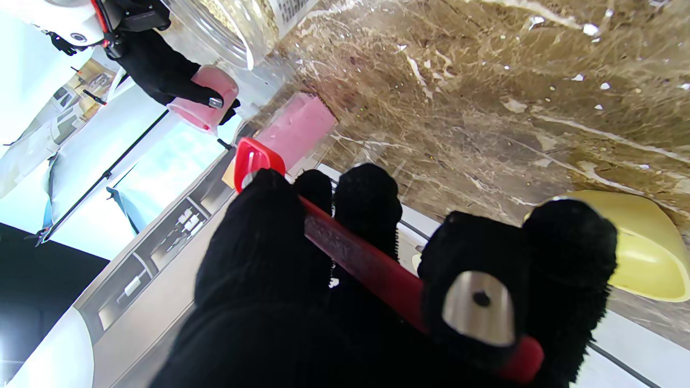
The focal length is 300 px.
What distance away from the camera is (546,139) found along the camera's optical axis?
19.7 cm

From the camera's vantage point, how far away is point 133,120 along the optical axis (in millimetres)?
2343

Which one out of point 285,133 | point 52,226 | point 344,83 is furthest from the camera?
point 52,226

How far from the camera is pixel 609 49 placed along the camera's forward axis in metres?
0.129

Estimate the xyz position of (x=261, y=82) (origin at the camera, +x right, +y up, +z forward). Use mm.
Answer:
(-135, 180, 454)

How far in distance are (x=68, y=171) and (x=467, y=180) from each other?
3233 millimetres

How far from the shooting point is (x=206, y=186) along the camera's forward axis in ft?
3.760

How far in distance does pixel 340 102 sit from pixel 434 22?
18.2 cm

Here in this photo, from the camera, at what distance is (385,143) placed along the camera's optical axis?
36.9 cm

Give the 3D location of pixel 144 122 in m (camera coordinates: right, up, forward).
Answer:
(-1.662, 0.617, 2.377)

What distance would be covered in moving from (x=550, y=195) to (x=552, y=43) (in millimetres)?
146

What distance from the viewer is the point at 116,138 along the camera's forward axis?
2366 mm

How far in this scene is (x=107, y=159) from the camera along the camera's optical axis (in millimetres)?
2420

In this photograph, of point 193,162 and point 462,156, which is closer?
point 462,156

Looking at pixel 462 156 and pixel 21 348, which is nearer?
pixel 462 156

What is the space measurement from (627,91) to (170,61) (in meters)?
0.423

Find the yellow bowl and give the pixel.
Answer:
(641, 243)

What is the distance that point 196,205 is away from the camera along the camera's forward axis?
1.118 meters
